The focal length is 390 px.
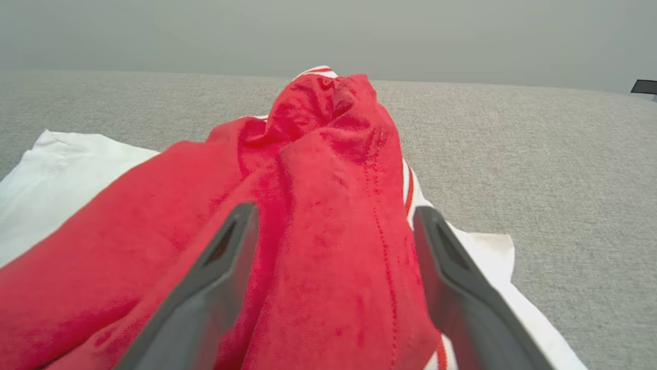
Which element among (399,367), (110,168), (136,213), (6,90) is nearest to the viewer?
(399,367)

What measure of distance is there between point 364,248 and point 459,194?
0.381 ft

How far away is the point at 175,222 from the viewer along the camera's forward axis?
0.160 m

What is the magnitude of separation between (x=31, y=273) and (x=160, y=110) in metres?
0.188

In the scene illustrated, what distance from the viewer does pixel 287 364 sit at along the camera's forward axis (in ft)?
0.342

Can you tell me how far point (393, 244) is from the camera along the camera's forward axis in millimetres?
141

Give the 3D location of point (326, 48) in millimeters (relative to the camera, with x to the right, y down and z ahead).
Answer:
(-2, -194, 548)

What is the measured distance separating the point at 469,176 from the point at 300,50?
385mm

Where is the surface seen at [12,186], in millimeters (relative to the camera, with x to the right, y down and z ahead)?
(-186, 1, 220)

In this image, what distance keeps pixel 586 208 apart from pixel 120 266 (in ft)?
0.792

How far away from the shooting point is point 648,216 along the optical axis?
0.224 meters

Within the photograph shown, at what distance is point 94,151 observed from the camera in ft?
0.800

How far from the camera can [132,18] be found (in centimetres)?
55.0

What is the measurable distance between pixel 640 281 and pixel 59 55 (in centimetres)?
76.2

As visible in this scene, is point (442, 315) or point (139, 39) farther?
point (139, 39)

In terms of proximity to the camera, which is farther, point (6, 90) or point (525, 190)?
point (6, 90)

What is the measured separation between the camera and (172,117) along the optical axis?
0.941 ft

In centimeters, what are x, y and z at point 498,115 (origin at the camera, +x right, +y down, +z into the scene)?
(13.5, -5.5, 31.0)

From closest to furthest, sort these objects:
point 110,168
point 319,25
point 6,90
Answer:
point 110,168, point 6,90, point 319,25

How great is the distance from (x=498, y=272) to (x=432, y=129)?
134 millimetres

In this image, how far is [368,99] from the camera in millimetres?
198

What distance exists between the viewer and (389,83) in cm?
36.5

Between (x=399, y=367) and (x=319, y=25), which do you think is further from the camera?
(x=319, y=25)
